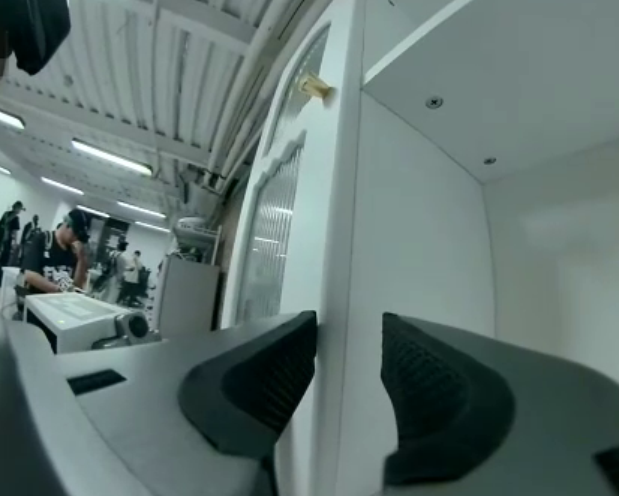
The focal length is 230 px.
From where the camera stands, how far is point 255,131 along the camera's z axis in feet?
5.381

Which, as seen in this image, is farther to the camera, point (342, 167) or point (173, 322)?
point (173, 322)

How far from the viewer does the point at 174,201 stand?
438.8cm

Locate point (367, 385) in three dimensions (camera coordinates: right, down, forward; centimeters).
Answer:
(3.2, 8.5, 12.9)

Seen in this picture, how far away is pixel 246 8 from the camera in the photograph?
941mm

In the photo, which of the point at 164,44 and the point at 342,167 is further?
the point at 164,44

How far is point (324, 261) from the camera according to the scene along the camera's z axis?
13.1cm

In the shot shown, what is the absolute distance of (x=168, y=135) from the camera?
2.504 meters

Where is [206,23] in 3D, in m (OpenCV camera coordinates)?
(-0.691, -1.267, 0.909)

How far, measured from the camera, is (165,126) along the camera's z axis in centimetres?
231.5

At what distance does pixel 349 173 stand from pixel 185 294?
7.794 ft

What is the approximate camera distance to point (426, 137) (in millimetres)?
183

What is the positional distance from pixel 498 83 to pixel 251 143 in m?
1.959

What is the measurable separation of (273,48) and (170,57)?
1.007 m

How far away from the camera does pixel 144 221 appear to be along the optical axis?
4553 millimetres

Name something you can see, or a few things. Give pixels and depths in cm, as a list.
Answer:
- small brass knob (313, 87): 14.0 cm

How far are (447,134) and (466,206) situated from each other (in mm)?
87

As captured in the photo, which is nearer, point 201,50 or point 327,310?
point 327,310
